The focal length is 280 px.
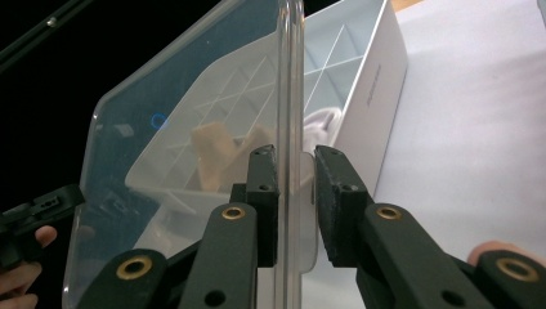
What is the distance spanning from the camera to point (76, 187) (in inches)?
11.87

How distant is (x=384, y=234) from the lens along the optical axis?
0.063 meters

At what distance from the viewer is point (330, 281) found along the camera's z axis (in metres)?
0.193

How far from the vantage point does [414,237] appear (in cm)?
6.2

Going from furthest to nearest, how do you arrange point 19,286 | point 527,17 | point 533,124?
1. point 19,286
2. point 527,17
3. point 533,124

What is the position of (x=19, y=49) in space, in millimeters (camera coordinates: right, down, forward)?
(-713, -296, 787)

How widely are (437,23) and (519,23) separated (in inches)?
3.20

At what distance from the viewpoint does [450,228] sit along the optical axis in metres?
0.172

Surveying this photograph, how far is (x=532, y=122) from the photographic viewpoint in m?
0.180

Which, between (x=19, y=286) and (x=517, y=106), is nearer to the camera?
(x=517, y=106)

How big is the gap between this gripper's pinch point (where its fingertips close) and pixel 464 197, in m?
0.133

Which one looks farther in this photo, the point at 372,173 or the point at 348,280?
the point at 372,173

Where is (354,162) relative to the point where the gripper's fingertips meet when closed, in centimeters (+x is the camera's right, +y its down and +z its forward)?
(4.6, -0.1, 7.5)

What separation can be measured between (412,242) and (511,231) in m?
0.139

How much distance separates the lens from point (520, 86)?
0.200 metres

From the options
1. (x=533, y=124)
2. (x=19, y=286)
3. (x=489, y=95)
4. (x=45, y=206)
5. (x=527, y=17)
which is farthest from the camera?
(x=19, y=286)

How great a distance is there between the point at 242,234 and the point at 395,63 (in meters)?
0.246

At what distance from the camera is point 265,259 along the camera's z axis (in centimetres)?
7.7

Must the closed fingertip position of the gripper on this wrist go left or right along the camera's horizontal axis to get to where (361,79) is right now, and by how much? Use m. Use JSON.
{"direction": "right", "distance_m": 0.053}

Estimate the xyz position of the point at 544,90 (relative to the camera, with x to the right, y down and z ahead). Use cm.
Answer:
(18.4, -4.3, 18.9)

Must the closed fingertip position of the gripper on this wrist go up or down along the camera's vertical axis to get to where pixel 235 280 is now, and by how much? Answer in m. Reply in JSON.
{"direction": "down", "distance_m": 0.016}

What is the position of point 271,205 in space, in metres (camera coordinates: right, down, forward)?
(0.000, 0.014, 0.076)

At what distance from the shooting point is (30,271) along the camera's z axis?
31.3 cm

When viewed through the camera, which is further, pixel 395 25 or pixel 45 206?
pixel 45 206

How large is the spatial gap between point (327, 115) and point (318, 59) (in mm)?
114

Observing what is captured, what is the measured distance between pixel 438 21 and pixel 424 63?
70 mm
